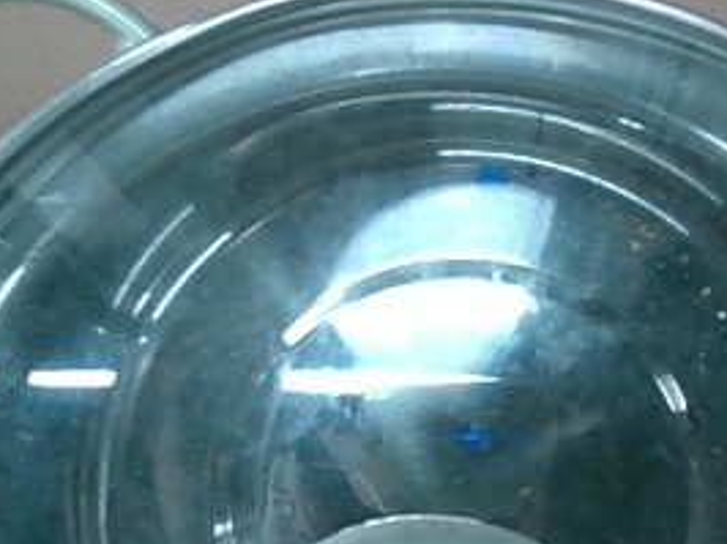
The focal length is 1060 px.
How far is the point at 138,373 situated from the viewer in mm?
239

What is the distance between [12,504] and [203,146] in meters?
0.086

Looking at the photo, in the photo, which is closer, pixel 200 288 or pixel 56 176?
pixel 56 176

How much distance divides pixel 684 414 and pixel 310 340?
91 mm

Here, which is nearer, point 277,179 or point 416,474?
point 277,179

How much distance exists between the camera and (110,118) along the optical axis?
0.655 ft

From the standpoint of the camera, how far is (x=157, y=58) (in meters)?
0.195

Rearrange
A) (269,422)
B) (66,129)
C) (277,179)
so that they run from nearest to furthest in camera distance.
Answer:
(66,129) → (277,179) → (269,422)

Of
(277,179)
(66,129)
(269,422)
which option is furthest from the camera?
(269,422)

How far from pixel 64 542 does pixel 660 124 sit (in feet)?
0.511

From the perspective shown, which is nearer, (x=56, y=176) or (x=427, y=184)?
(x=56, y=176)

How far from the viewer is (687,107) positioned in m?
0.193

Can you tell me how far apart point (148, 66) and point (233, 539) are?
121 mm

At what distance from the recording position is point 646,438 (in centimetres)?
25.1

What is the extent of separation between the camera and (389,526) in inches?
6.30

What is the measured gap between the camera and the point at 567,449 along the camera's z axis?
255 millimetres

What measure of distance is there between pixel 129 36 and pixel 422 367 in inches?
3.89

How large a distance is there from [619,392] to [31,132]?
0.464 ft

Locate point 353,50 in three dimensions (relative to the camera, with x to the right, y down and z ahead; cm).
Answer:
(-0.1, -4.0, 19.5)

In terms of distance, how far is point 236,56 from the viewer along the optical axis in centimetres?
19.5

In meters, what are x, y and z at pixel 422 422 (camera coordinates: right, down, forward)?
(0.015, 0.037, 0.257)

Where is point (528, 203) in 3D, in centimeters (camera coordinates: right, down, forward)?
(3.7, -1.5, 23.4)

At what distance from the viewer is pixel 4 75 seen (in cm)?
33.5
